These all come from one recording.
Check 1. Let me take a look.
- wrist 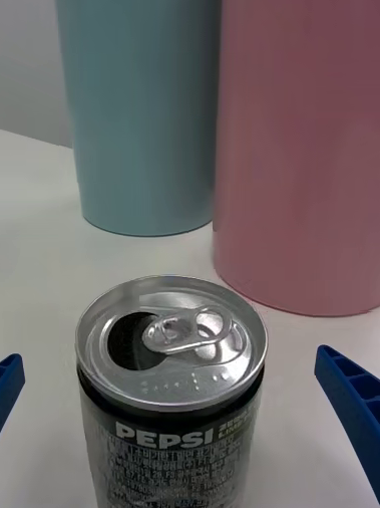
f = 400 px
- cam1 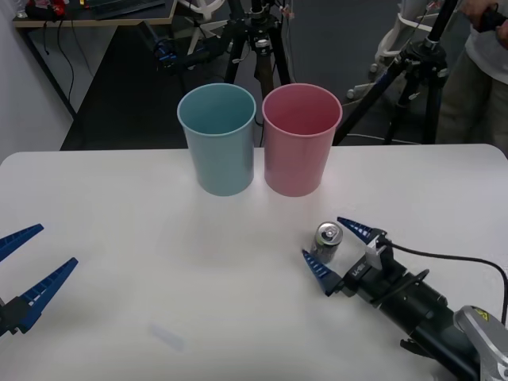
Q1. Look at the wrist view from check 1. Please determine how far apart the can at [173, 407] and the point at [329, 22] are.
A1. Roughly 19.3 centimeters.

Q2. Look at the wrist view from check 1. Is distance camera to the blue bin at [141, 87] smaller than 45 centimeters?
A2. Yes.

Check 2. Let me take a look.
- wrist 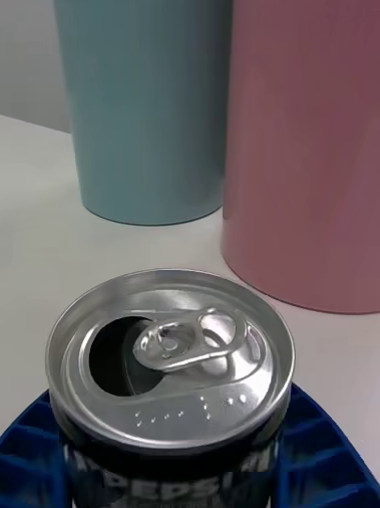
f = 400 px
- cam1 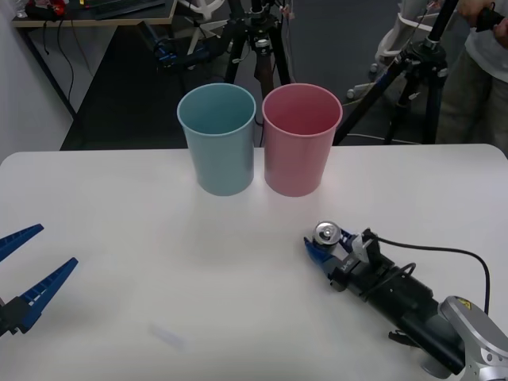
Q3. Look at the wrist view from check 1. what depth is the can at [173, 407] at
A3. Roughly 8.9 centimeters.

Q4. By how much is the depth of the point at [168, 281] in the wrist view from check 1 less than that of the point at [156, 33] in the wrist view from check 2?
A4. 13.7 centimeters.

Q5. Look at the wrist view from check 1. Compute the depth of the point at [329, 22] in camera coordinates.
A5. Roughly 19.2 centimeters.

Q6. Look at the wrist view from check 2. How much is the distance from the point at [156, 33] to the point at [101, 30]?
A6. Roughly 3.9 centimeters.

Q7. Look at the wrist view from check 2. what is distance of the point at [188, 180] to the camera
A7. Roughly 33.4 centimeters.

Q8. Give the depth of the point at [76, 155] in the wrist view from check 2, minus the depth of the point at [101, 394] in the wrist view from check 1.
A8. 26.1 centimeters.

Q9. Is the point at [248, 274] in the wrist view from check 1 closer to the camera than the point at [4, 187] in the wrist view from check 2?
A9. Yes.

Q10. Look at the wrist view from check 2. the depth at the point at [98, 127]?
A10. Roughly 31.2 centimeters.

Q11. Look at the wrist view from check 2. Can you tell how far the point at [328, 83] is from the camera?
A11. Roughly 18.9 centimeters.

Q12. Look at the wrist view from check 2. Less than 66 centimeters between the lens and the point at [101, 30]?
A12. Yes.

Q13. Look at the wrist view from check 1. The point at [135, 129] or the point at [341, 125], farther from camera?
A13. The point at [135, 129].

